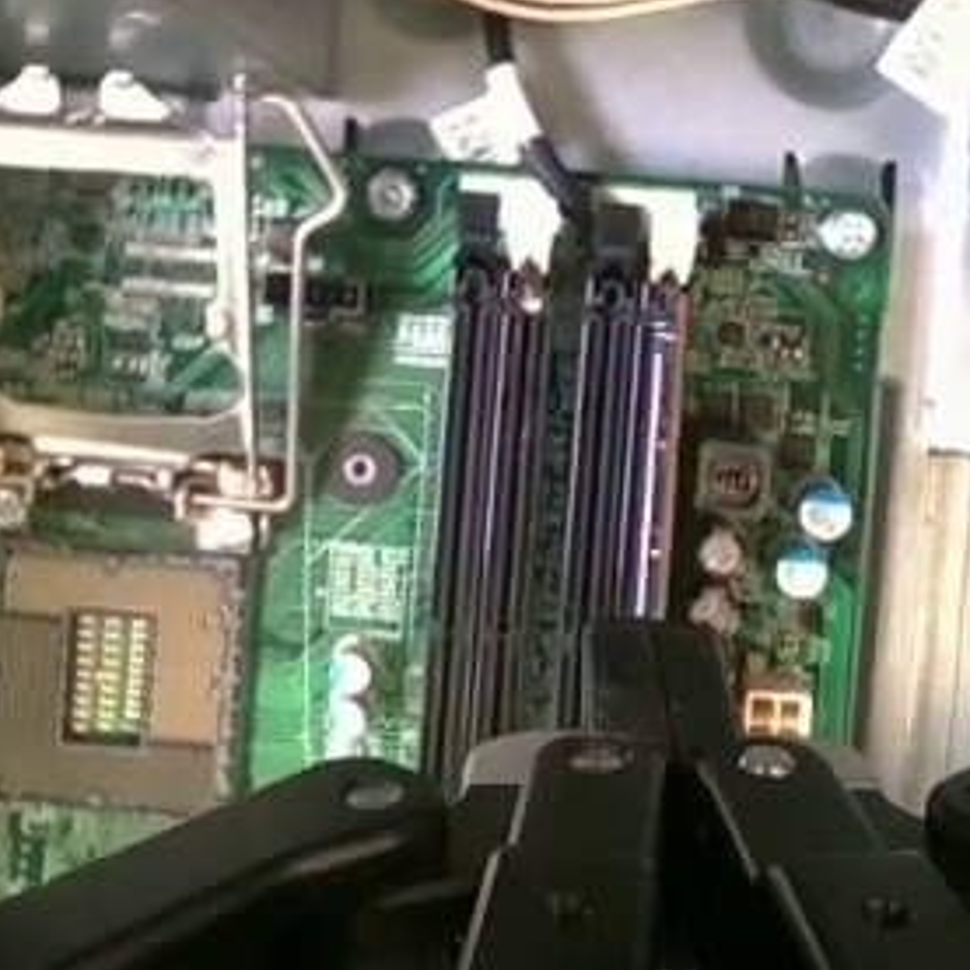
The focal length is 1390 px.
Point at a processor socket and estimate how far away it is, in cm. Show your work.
Position in the image: (117, 656)
Edges: (101, 803), (121, 562)
Apparent span = sqrt((121 - 101)^2 + (803 - 562)^2) = 242 px
Actual span ≈ 3.9 cm
Distance = focal length * actual span / apparent span = 1390 * 3.9 / 242 = 22.4 cm
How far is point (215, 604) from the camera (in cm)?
21.7
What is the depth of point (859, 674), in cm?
22.9
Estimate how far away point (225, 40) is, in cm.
16.8
